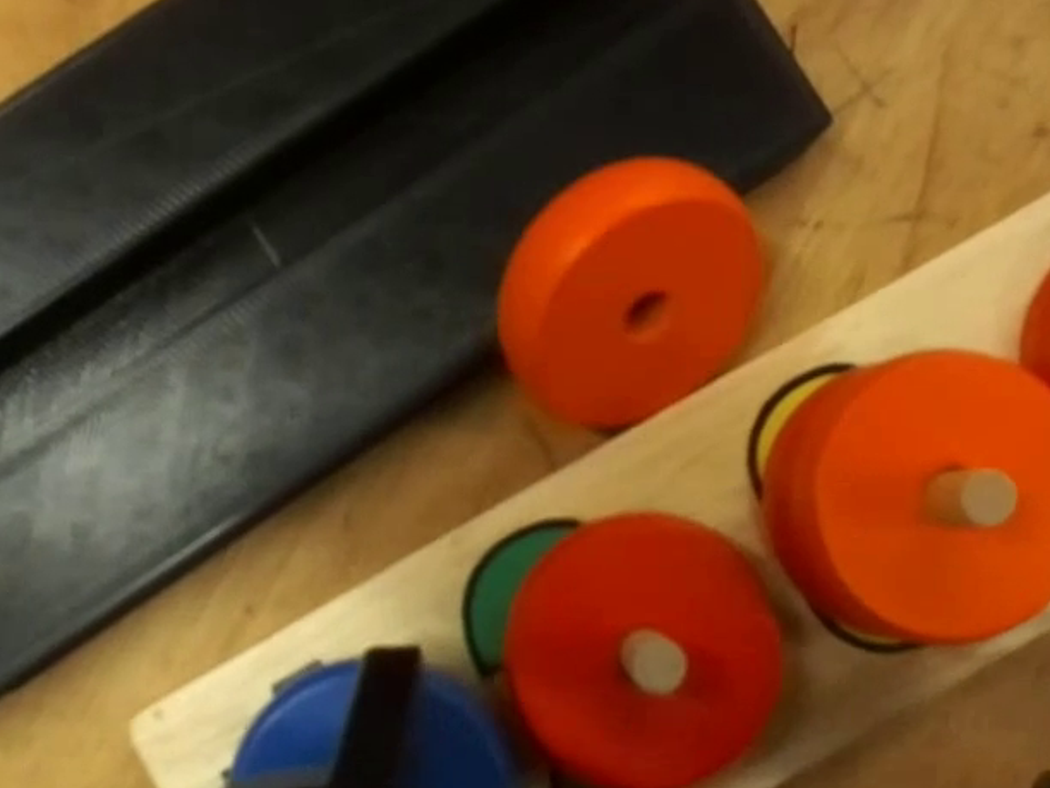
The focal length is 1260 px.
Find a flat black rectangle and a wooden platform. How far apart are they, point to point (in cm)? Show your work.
Flat black rectangle: at (9, 292), depth: about 16.3 cm
Wooden platform: at (944, 313), depth: about 17.3 cm
Difference in the image plane: about 12.4 cm
Depth difference = 17.3 - 16.3 = 1.0 cm
Straight-line distance = sqrt(difference in the image plane^2 + depth difference^2) = sqrt(12.4^2 + 1.0^2) = 12.4 cm
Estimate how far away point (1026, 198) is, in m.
0.18
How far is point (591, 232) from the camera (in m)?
0.15
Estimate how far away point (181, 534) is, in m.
0.17
